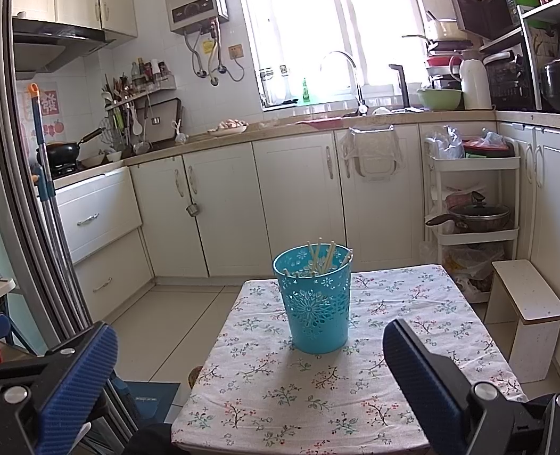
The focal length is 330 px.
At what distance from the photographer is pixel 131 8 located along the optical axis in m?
1.755

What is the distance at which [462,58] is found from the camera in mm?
1163

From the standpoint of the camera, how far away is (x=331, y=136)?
4.400 feet

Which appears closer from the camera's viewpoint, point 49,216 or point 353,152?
point 49,216

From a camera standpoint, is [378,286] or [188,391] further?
[188,391]

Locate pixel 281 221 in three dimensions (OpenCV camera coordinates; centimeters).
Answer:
(0.9, -2.6, 152.6)

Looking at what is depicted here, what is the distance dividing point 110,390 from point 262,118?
1695 millimetres

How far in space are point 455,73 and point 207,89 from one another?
4.751ft

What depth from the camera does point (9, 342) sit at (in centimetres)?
46.2

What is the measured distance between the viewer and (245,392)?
0.455 m

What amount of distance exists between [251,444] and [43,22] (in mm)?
1792

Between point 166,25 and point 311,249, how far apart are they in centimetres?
200.4

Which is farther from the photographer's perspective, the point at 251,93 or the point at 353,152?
the point at 251,93

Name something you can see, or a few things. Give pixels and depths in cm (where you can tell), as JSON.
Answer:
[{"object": "bright window", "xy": [320, 5]}, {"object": "small white stool", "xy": [528, 303], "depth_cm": 73.5}, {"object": "white trolley", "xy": [474, 237], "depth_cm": 107.0}, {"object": "white cloth", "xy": [304, 389], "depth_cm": 44.8}]

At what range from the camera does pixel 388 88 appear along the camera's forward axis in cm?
172.7

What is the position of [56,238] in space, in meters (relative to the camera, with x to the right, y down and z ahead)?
(-0.526, 0.024, 0.642)

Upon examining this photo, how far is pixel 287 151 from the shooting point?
1.408 m

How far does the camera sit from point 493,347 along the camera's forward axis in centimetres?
42.7
